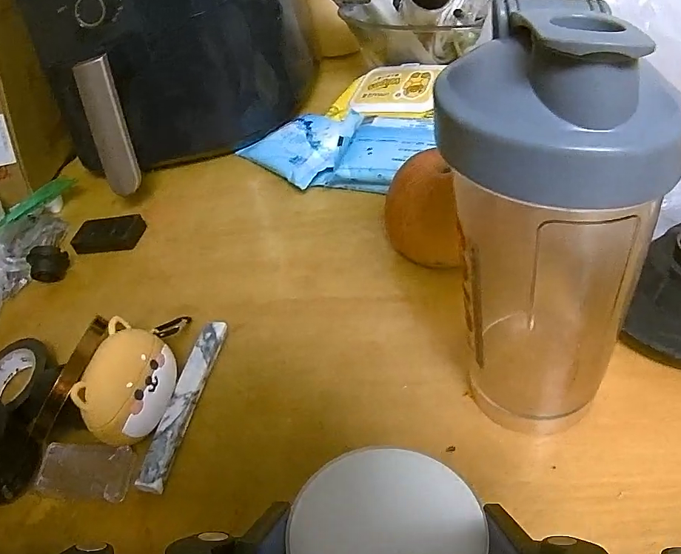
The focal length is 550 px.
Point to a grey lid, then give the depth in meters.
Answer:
[555, 158], 0.150 meters

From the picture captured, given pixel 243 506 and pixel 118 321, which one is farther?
pixel 118 321

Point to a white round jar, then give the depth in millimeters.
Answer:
(386, 545), 117 millimeters

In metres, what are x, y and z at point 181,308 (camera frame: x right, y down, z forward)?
(-0.114, 0.020, 0.389)

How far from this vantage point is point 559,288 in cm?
19.3

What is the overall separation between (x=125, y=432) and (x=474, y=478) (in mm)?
189

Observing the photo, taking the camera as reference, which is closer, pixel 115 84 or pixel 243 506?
pixel 243 506

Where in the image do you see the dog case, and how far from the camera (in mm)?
[130, 378], 289 mm

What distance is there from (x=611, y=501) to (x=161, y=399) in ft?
0.815

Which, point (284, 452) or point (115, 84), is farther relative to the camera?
point (115, 84)

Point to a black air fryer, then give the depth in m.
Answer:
(158, 29), 0.436 m

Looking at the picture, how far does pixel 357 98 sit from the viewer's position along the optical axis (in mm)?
509

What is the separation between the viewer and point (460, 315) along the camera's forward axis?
13.18 inches

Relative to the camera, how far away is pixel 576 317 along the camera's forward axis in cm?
20.3

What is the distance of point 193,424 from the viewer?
1.021 ft

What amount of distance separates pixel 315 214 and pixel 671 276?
26.4 cm

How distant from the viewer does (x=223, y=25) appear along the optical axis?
45.4 cm

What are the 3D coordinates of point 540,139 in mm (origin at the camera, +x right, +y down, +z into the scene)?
(56, -41, 149)

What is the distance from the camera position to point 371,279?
1.222 ft

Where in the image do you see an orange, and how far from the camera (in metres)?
[420,215], 0.336 metres

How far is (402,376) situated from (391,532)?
0.192 m

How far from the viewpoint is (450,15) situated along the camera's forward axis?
43.5 cm
